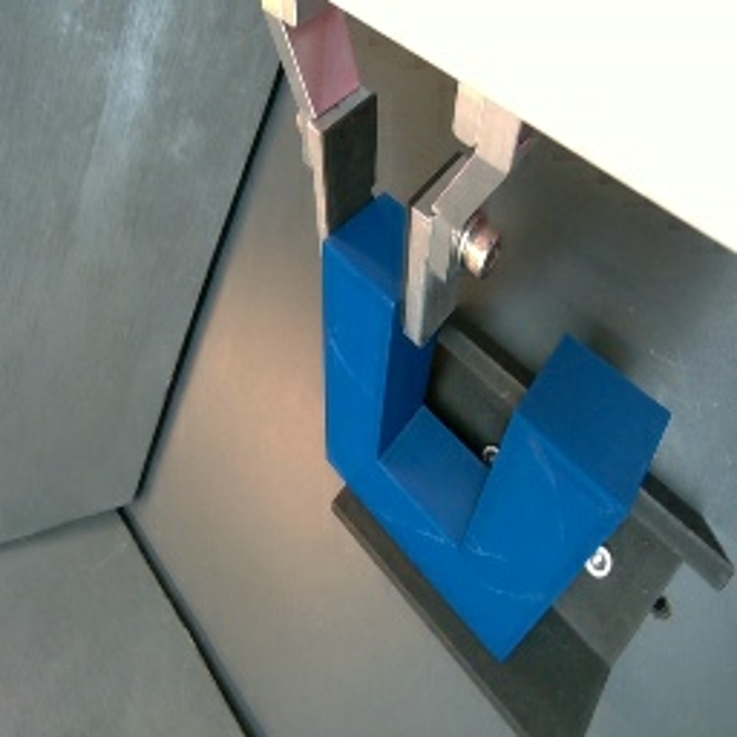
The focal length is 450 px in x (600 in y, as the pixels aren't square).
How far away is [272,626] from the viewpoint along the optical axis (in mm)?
273

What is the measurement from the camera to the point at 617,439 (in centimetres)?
11.0

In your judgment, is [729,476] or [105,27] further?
[105,27]

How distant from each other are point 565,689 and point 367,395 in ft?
0.385

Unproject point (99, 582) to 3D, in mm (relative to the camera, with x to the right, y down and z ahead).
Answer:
(-185, 115, 316)

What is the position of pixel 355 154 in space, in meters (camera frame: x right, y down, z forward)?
(-0.002, -0.049, 0.138)

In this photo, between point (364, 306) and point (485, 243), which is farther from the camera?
point (364, 306)

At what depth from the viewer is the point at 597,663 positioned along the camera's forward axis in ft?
0.588

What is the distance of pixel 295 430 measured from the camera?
26.4cm

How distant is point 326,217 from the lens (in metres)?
0.142

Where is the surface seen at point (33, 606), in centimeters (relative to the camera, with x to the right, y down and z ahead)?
(-22.6, 12.3, 30.7)

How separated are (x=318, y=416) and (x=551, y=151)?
0.154 m

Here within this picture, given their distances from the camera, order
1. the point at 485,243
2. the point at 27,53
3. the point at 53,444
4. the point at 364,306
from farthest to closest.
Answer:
the point at 53,444 > the point at 27,53 > the point at 364,306 > the point at 485,243

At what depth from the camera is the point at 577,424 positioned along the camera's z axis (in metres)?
0.111

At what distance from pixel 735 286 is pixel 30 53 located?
342 millimetres

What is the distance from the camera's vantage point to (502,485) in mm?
126

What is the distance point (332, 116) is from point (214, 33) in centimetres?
16.7

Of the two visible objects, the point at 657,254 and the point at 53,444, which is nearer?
the point at 657,254

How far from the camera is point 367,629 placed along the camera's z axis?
0.793ft

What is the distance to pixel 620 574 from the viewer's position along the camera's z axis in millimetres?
177

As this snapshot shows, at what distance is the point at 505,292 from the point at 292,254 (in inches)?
4.89

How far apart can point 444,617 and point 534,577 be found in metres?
0.067

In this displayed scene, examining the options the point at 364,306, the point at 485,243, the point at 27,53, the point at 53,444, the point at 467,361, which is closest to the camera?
the point at 485,243
